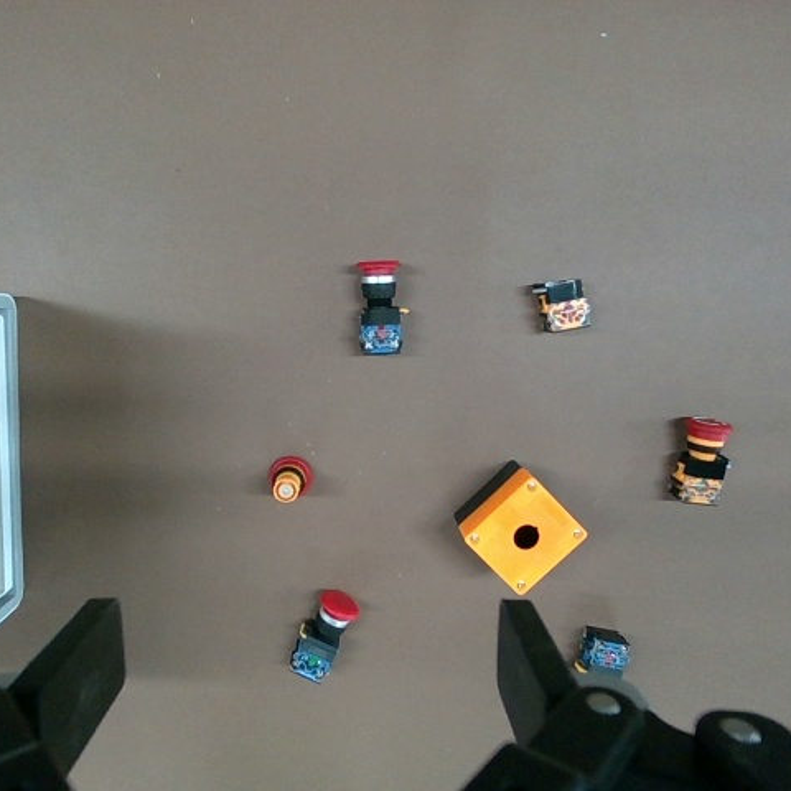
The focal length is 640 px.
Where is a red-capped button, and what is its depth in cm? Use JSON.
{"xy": [338, 605], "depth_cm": 57.7}
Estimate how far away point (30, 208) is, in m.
0.541
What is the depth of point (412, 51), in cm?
52.8
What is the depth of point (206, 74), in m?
0.528
